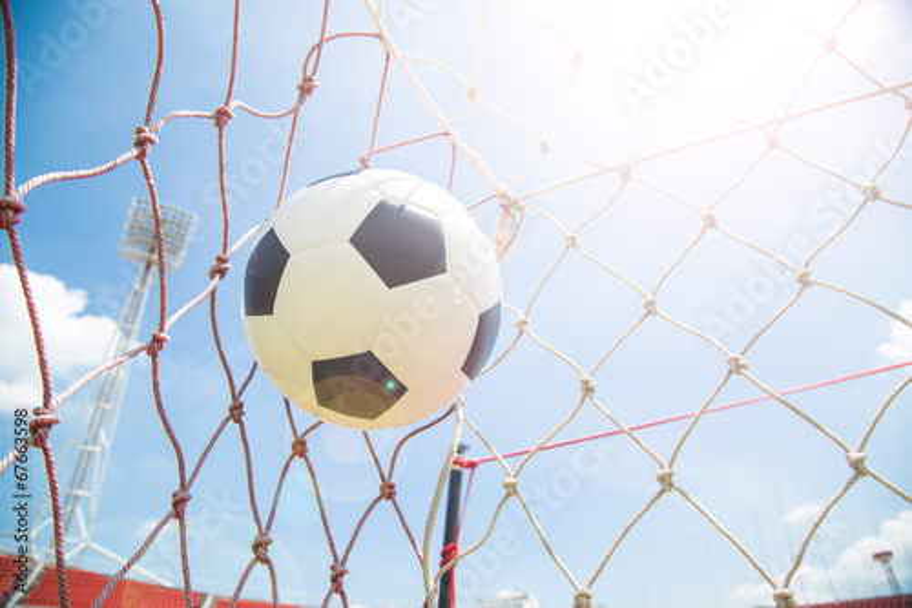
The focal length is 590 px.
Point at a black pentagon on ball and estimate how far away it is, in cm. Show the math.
Pixel: (400, 243)
Opposite edges: (360, 225), (445, 265)
Size in pixels = √((445 − 360)² + (265 − 225)²) = 94 px
Real size ≈ 8.0 cm
Distance = focal length × real size / size in pixels = 590 × 8.0 / 94 = 50.2 cm
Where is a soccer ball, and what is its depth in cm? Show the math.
Pixel: (371, 300)
Opposite edges: (243, 314), (498, 283)
Size in pixels = √((498 − 243)² + (314 − 283)²) = 257 px
Real size ≈ 21.9 cm
Distance = focal length × real size / size in pixels = 590 × 21.9 / 257 = 50.3 cm
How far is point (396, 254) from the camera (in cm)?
49.9
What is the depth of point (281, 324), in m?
0.502
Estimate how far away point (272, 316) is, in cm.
50.8
